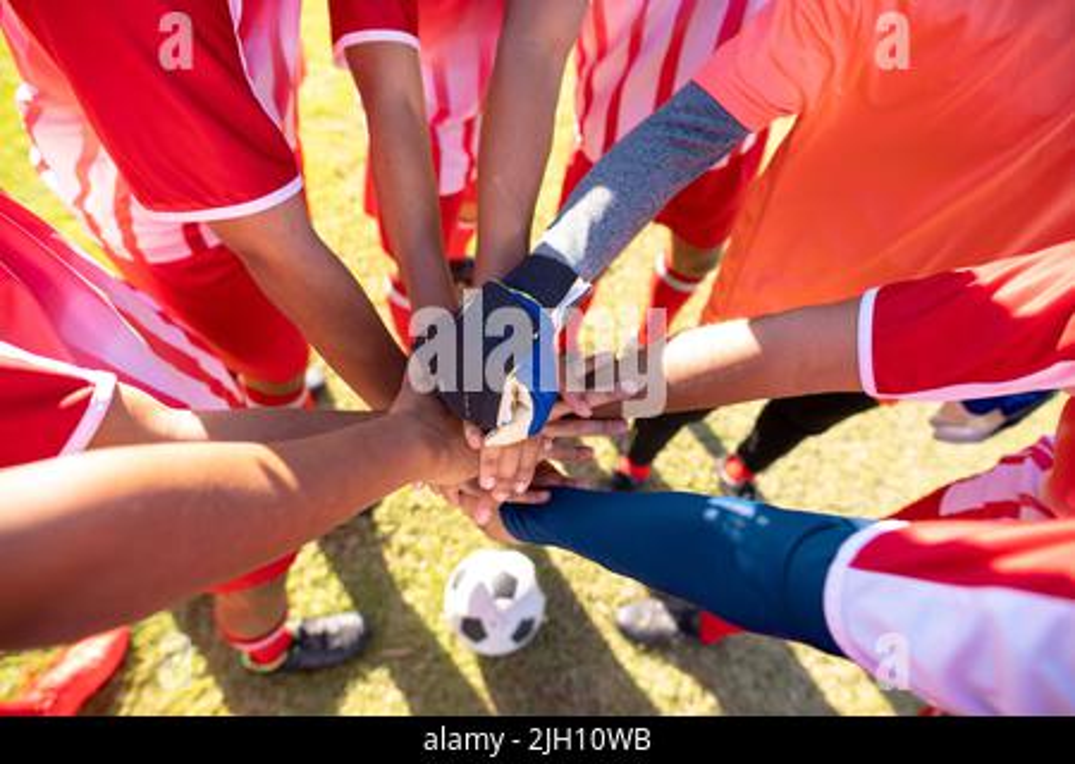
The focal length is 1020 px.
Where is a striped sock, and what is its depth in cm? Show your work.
Position in the image: (400, 309)
Endpoints: (392, 278), (407, 347)
Span in the image = √((407 - 392)² + (347 - 278)²) = 71 px
Physical span ≈ 14.8 cm
Depth = focal length × physical span / span in the image = 1020 × 14.8 / 71 = 212.6 cm
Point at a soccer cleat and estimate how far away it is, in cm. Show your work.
Position in the image: (983, 416)
Endpoints: (935, 430), (1052, 395)
Span in the image = √((1052 - 935)² + (430 - 395)²) = 122 px
Physical span ≈ 27.6 cm
Depth = focal length × physical span / span in the image = 1020 × 27.6 / 122 = 230.8 cm
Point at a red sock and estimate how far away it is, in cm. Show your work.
Position in the image: (667, 294)
Endpoints: (643, 342), (677, 273)
Span in the image = √((677 - 643)² + (342 - 273)²) = 77 px
Physical span ≈ 16.9 cm
Depth = focal length × physical span / span in the image = 1020 × 16.9 / 77 = 223.9 cm
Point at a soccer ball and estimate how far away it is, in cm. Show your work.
Position in the image: (495, 602)
Endpoints: (490, 550), (498, 655)
Span in the image = √((498 - 490)² + (655 - 550)²) = 105 px
Physical span ≈ 21.2 cm
Depth = focal length × physical span / span in the image = 1020 × 21.2 / 105 = 205.9 cm
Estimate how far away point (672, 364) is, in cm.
146.3
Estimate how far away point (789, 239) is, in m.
1.702
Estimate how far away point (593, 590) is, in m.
2.218
